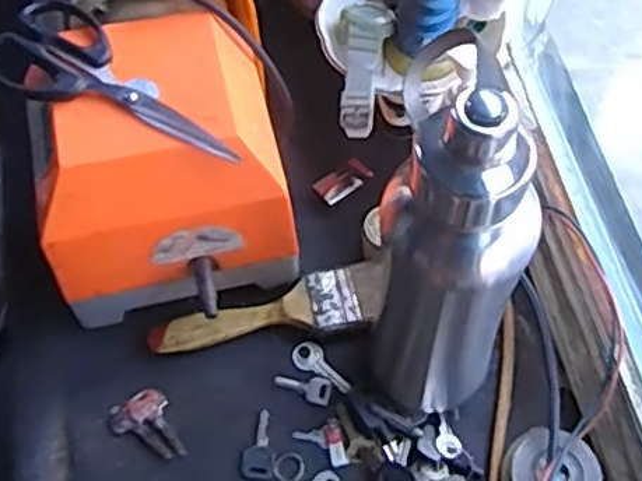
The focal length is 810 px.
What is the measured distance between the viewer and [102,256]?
19.71 inches

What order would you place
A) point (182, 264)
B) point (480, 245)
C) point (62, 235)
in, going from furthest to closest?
point (182, 264) → point (62, 235) → point (480, 245)

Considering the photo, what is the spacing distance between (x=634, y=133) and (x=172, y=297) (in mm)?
1397

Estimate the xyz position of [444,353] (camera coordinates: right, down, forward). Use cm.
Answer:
(7.6, 7.0, 49.8)

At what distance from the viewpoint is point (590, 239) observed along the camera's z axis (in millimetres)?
549

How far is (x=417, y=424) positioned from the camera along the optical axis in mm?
547

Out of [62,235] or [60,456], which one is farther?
[60,456]

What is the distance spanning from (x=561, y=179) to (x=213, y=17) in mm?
267

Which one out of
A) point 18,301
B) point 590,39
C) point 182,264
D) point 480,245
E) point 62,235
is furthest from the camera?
point 590,39

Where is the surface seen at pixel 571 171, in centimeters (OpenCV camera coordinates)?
(18.2, -5.0, 57.9)

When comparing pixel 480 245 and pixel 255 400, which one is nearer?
pixel 480 245

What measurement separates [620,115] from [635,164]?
11.9 centimetres

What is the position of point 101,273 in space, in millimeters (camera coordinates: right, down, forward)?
(-139, 21, 515)

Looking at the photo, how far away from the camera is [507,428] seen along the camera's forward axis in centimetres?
54.8

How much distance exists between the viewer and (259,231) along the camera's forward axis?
523 mm

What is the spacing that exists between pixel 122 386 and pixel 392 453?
19.1 centimetres

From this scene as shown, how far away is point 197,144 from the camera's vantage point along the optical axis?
0.47 metres

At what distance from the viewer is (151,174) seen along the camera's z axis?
47.3cm

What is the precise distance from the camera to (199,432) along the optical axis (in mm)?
552

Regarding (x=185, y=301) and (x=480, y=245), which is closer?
(x=480, y=245)

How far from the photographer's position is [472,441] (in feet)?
1.80

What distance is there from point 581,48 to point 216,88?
4.442 ft

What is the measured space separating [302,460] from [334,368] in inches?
2.74
